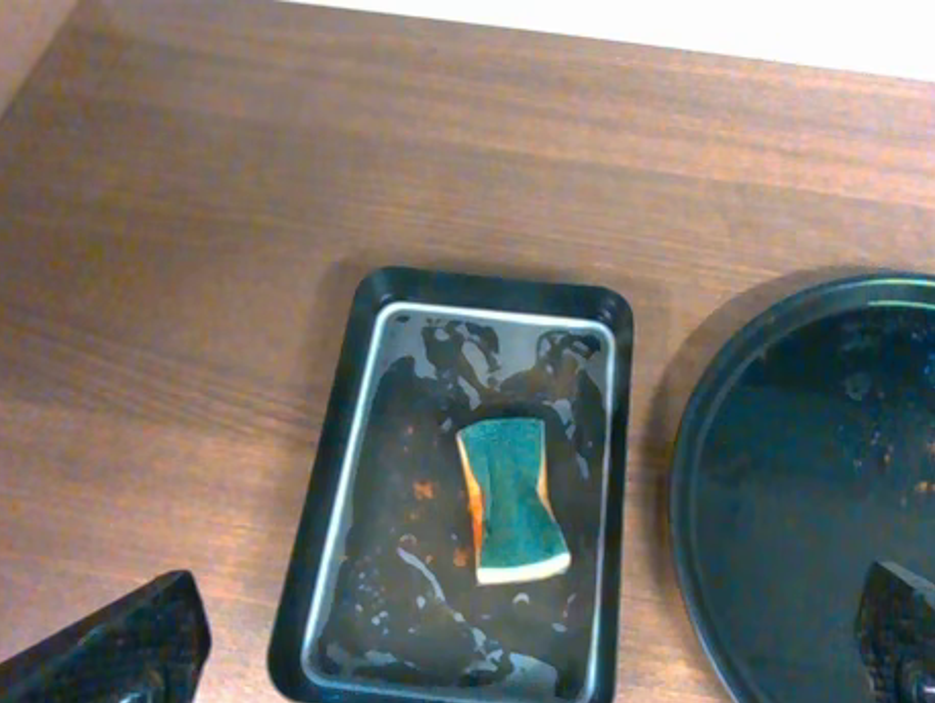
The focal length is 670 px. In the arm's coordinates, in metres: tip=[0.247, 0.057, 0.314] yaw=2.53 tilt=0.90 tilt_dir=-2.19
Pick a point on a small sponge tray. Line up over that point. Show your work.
Small sponge tray: at (535, 685)
Going straight down, the gripper lands at: (529, 665)
Error right in the picture ≈ 0.004 m
Error up in the picture ≈ -0.011 m
Picture right, in the arm's axes = (cos(yaw), sin(yaw)) = (cos(2.53), sin(2.53)) = (-0.819, 0.574)
Picture up, in the arm's axes = (-sin(yaw), cos(yaw)) = (-0.574, -0.819)
Move = error right * picture right + error up * picture up = 0.004 * (-0.819, 0.574) + (-0.011) * (-0.574, -0.819) = (0.003, 0.011) m
Target = tip + move = (0.247, 0.057) + (0.003, 0.011) = (0.250, 0.068) m
Distance to move = sqrt(0.003^2 + 0.011^2) = 0.011 m
Lined up to begin with (within 0.02 m)? 0.011 < 0.02, so yes
